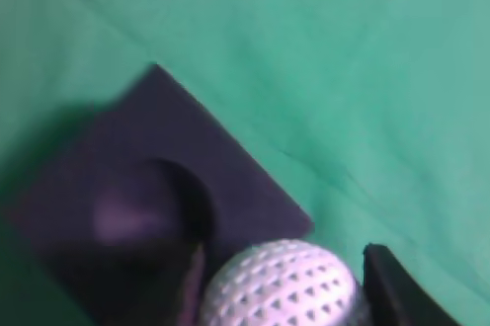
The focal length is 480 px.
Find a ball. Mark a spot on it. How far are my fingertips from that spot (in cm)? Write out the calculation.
Where the fingertips would meet: pixel (281, 243), depth ≈ 12.1 cm
Ball: pixel (285, 318), depth ≈ 9.3 cm
Forward = object depth - fingertip depth = 9.3 - 12.1 = -2.8 cm
Right of the fingertips ≈ 0.1 cm
Down from the fingertips ≈ 0.8 cm
Total distance = √(forward² + right² + down²) = √((-2.8)² + 0.1² + 0.8²) = 2.9 cm
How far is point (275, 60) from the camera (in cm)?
26.8
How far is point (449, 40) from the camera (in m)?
0.265
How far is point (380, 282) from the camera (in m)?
0.096
